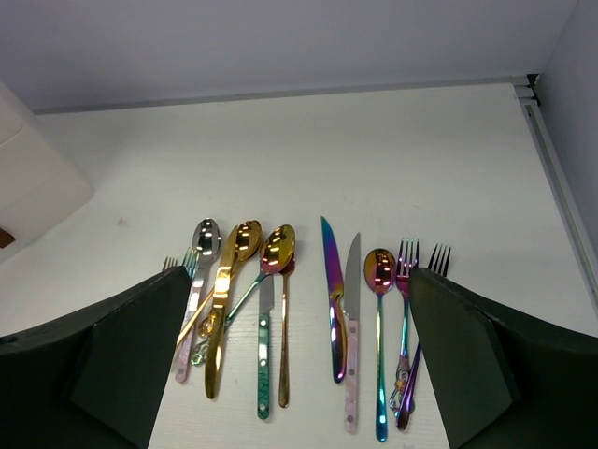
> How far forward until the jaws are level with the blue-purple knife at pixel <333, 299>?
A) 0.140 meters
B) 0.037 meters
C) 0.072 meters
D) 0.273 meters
A
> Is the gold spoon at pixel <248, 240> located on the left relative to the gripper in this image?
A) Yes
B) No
A
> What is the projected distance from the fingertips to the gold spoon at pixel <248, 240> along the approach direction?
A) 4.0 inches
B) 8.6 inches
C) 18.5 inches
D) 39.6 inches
B
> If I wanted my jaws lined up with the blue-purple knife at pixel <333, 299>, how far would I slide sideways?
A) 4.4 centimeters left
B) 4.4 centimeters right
B
